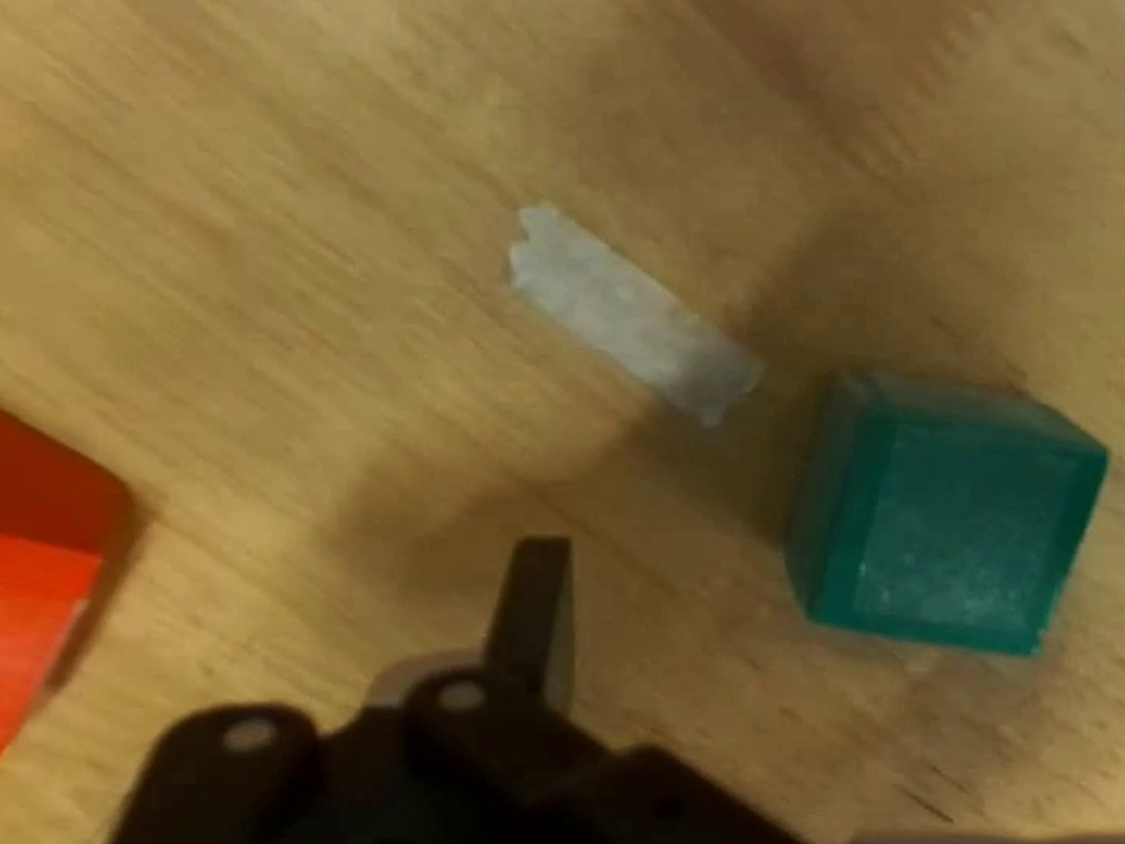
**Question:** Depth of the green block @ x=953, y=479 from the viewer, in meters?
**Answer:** 0.147 m

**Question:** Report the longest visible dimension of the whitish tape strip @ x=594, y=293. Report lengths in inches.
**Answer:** 1.5 in

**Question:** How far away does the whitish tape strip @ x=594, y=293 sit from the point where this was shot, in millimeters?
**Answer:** 164 mm

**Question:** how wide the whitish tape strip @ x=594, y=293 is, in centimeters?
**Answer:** 1.3 cm

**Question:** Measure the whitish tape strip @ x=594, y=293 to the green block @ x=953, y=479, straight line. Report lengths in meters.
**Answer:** 0.056 m

